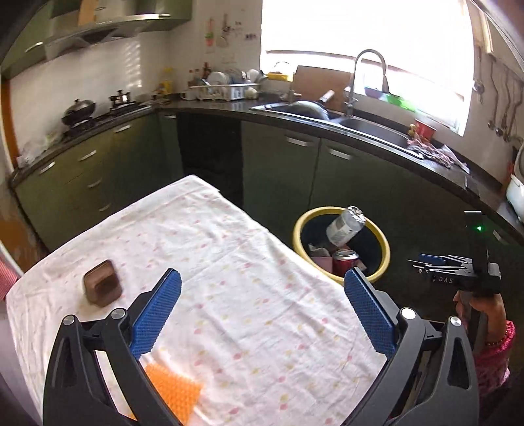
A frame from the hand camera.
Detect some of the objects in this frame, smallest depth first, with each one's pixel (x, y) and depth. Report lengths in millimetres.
1. brown plastic container: [102, 286], 223 mm
2. red soda can: [343, 260], 419 mm
3. clear plastic bottle: [344, 227], 438 mm
4. yellow rimmed trash bin: [372, 246], 446 mm
5. silver faucet: [350, 104], 854 mm
6. wooden cutting board: [312, 83], 1015 mm
7. white dish rack: [228, 92], 1101 mm

